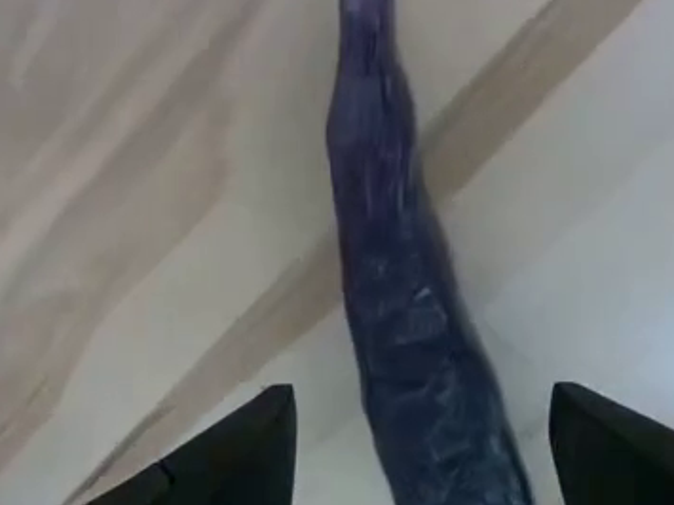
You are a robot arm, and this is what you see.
**does the long dark-purple vegetable at [411, 338] fall within 10 millimetres of gripper tips
(yes/no)**
no

